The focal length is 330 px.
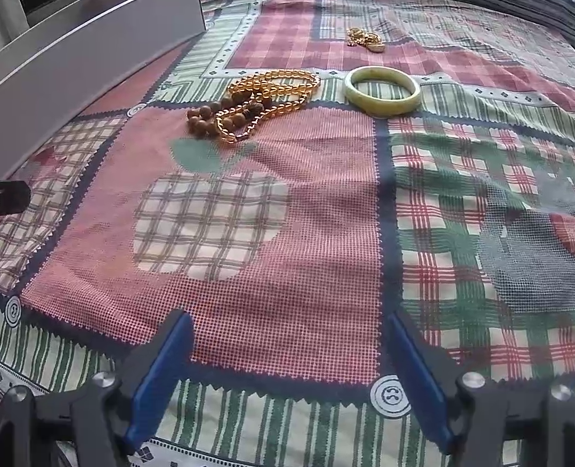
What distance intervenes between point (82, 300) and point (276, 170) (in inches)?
6.34

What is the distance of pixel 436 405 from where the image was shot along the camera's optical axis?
0.068 metres

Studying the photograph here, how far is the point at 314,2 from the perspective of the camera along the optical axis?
44.4 cm

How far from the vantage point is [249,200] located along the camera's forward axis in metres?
0.222

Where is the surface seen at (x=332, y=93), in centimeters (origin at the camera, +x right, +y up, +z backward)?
(4.3, 13.4, -29.2)

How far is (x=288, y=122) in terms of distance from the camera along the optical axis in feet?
0.887

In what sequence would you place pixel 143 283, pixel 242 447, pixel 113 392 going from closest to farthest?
pixel 113 392 < pixel 242 447 < pixel 143 283

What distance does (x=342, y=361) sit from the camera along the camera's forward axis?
156 millimetres

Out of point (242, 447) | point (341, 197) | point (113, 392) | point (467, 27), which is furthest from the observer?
point (467, 27)

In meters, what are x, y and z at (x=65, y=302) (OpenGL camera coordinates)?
(-0.143, -0.046, -0.173)

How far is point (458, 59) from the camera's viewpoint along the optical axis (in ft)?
1.071

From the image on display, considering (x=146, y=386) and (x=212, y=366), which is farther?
(x=212, y=366)

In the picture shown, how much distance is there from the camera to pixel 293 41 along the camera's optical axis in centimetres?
37.4

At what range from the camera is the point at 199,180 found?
0.235 meters

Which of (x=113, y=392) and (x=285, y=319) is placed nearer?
(x=113, y=392)

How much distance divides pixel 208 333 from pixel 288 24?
44.2cm

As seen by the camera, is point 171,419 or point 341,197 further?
point 341,197

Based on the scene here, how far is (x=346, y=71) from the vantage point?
31.8 centimetres

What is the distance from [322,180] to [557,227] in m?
0.181

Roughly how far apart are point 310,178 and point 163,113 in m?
0.177

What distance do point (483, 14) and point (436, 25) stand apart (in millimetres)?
153

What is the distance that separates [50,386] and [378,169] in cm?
26.4

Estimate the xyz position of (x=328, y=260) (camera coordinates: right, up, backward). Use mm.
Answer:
(23, -15, -184)
